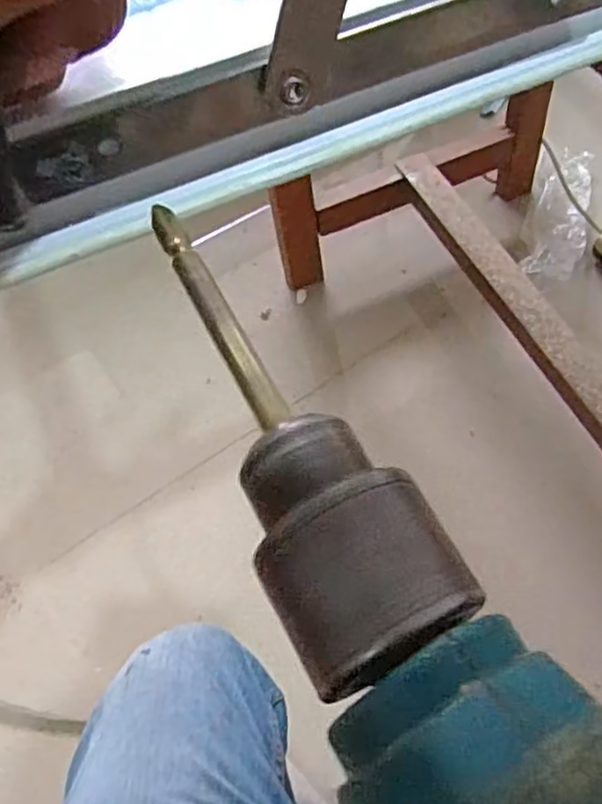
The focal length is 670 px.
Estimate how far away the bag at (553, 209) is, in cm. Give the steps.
Opposite edges: (567, 149), (563, 280)
True span ≈ 21.8 cm
Span in pixels = sqrt((567 - 563)^2 + (280 - 149)^2) = 131 px
Distance = focal length * true span / span in pixels = 670 * 21.8 / 131 = 111.5 cm
